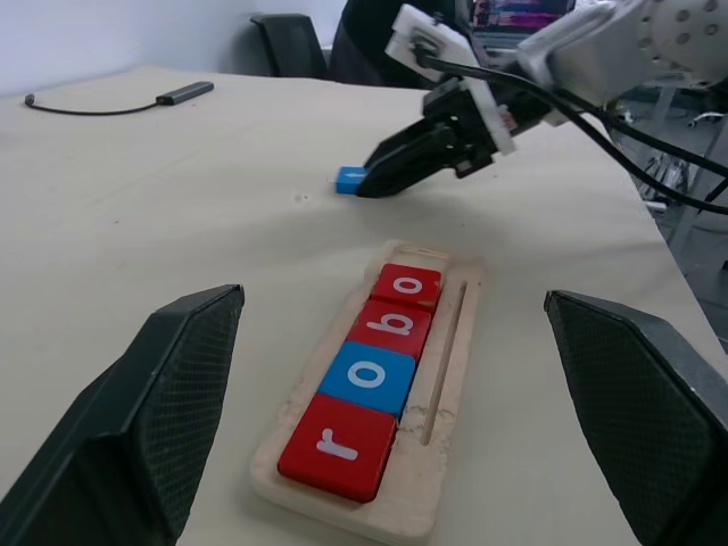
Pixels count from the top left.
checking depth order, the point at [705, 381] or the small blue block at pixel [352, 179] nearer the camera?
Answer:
point at [705, 381]
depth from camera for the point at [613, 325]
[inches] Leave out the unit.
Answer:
3
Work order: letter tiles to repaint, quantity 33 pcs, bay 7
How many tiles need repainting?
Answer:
33 pcs
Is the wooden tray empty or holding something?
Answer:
It is holding a row of four letter blocks.
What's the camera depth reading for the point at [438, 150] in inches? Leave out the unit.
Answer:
12
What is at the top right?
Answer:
It is a robot arm with a black gripper and black cables.
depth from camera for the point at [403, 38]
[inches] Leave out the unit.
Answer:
11
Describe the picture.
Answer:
Red and blue letter blocks sit in a wooden tray on a pale table, while another robot arm's gripper is at a blue block behind them.
